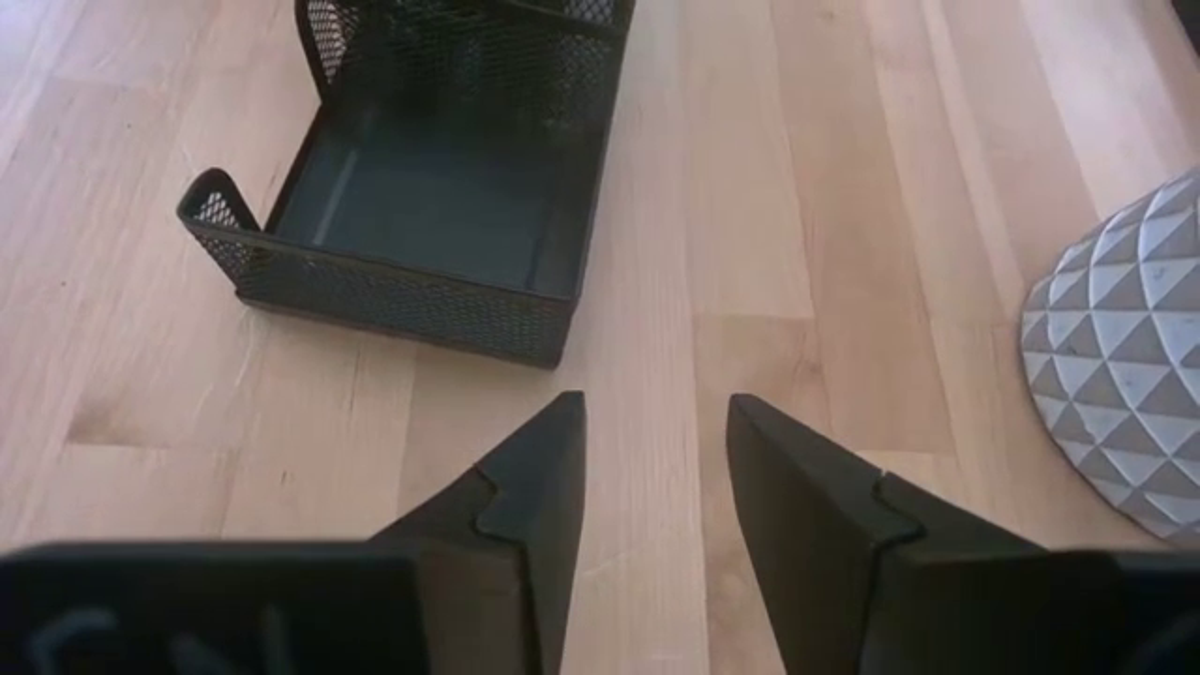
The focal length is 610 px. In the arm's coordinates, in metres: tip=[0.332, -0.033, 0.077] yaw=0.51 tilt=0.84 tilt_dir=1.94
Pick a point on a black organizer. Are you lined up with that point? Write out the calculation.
Black organizer: at (422, 237)
Spot straight below the gripper: (592, 522)
Offset right in the image: about -0.061 m
Offset up in the image: about 0.092 m
Image right, in the arm's axes = (cos(yaw), sin(yaw)) = (cos(0.51), sin(0.51)) = (0.873, 0.488)
Image up, in the arm's axes = (-sin(yaw), cos(yaw)) = (-0.488, 0.873)
Move = offset right * image right + offset up * image up = -0.061 * (0.873, 0.488) + 0.092 * (-0.488, 0.873) = (-0.098, 0.051) m
New position = tip + move = (0.332, -0.033) + (-0.098, 0.051) = (0.234, 0.018) m
Length of the move = sqrt((-0.098)^2 + 0.051^2) = 0.110 m
Lined up (within 0.02 m)? 0.110 >= 0.02, so no
